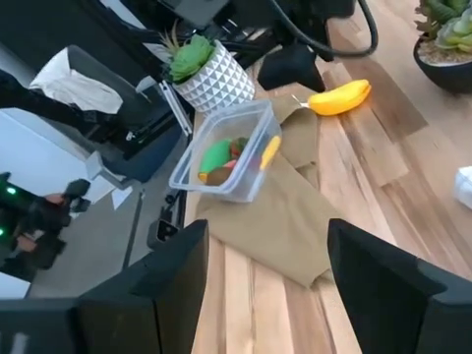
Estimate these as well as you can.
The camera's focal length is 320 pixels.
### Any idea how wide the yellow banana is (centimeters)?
3.5 centimeters.

